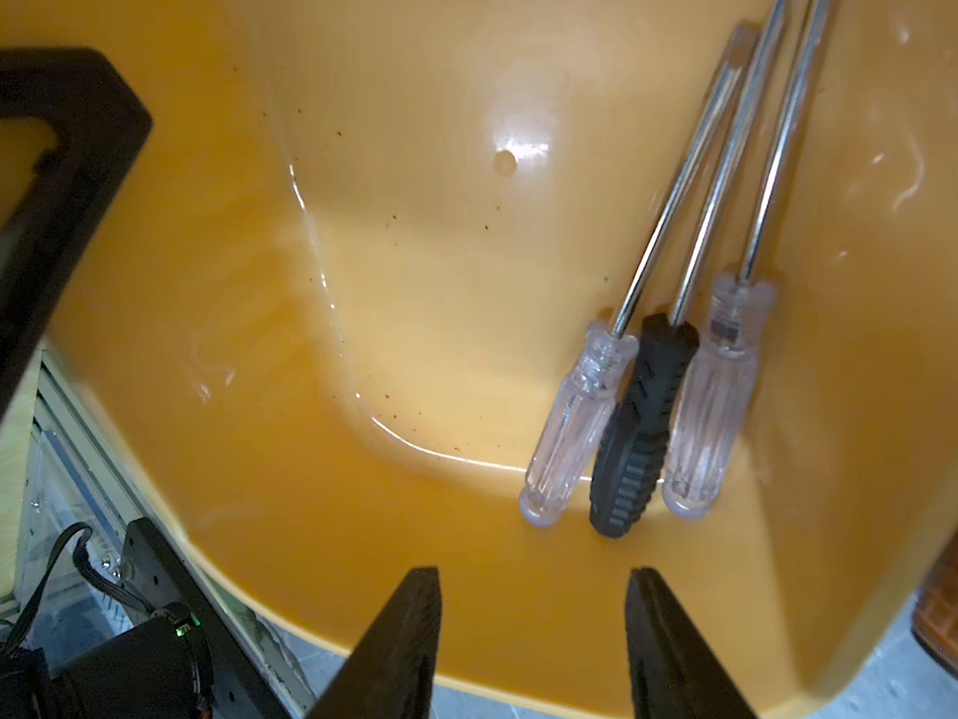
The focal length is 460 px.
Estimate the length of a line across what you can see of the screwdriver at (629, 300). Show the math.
True span ≈ 14.3 cm
Endpoints: (532, 522), (750, 24)
Apparent span = √((750 - 532)² + (522 - 24)²) = 544 px
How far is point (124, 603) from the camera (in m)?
0.351
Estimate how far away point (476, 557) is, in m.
0.150
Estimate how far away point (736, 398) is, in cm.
12.9
